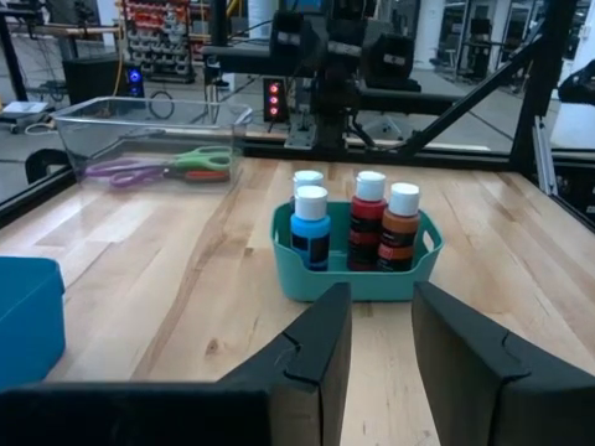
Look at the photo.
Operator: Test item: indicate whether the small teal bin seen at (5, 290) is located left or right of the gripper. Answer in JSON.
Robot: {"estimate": "left"}
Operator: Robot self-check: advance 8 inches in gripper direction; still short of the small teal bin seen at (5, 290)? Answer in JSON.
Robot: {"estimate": false}
